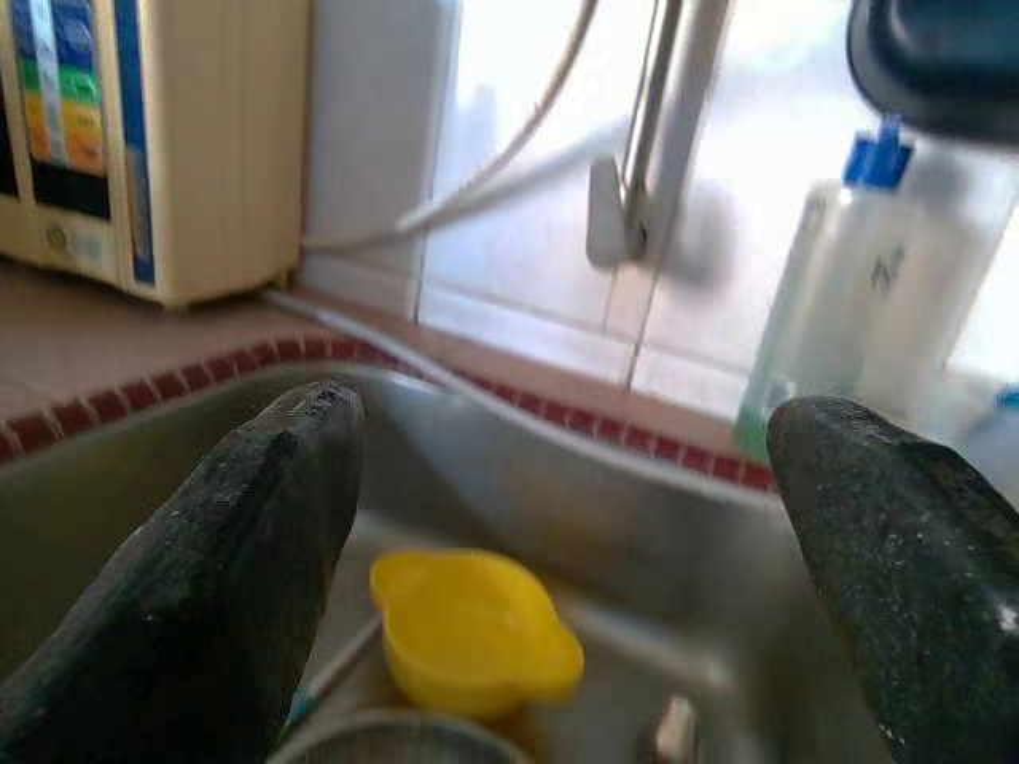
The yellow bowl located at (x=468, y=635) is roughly 0.111 metres across.
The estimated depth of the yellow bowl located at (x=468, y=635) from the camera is 0.402 metres.
